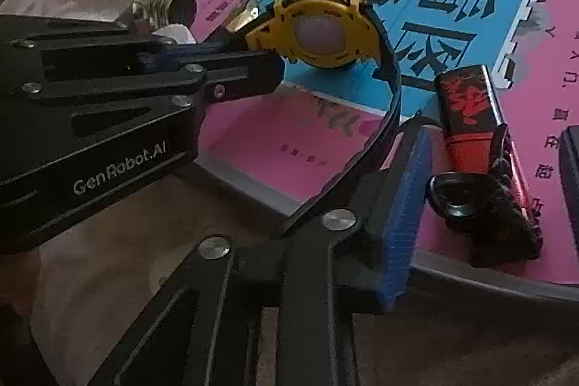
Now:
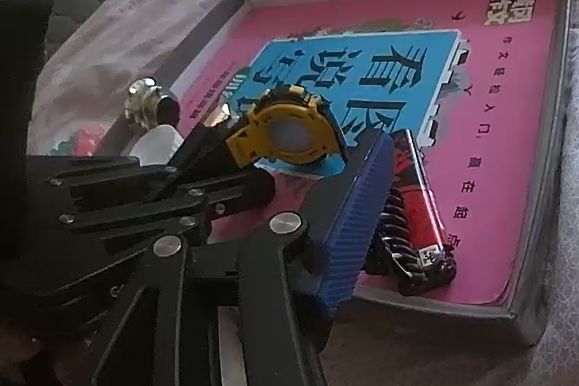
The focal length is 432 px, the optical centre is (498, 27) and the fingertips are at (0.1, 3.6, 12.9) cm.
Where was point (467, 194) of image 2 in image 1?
[552, 150]
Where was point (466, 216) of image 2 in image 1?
[550, 176]
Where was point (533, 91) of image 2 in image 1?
out of view
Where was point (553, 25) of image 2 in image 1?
out of view
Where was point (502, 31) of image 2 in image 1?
out of view
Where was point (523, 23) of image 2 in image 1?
out of view
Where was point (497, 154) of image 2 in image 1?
out of view
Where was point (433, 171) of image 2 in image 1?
[511, 118]
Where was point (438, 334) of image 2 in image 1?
[507, 315]
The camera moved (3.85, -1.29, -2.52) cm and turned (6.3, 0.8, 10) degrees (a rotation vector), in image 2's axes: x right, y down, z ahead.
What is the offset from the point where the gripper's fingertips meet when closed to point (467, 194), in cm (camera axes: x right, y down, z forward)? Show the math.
Match in image 1: (552, 150)
Lens distortion: small
With the camera's turn undone = (552, 150) rotated by (-6.3, -0.8, -10) degrees = (573, 191)
Parallax in x = 573 - 467 = 106 px
Pixels from centre = 573 - 498 = 75 px
Depth = (focal length * move right - pixels from centre * move ahead) / parallax = (432 * 3.85 - 75 * (-2.52)) / 106 = (1663.2 - (-189)) / 106 = 1852.2 / 106 = 17.5 cm
Right of the camera ~ -1.3 cm
Down from the camera ~ 7.2 cm
Offset = (right, down, depth) - fingertips = (-1.3, 7.2, 17.5) - (0.1, 3.6, 12.9) = (-1.4, 3.6, 4.6) cm
Would the fingertips close on that exact spot? no
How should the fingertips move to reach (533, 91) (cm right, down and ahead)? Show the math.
Match in image 1: out of view, so can't triangulate
Estimated depth ~ 20.7 cm
Right of the camera = (x - centre x) * depth / focal length = (533 - 498) * 20.7 / 432 = 1.7 cm
Down from the camera = (y - centre y) * depth / focal length = (91 - 27) * 20.7 / 432 = 3.1 cm
Offset = (right, down, depth) - fingertips = (1.7, 3.1, 20.7) - (0.1, 3.6, 12.9) = (1.6, -0.5, 7.8) cm
Would the fingertips close on that exact spot? no
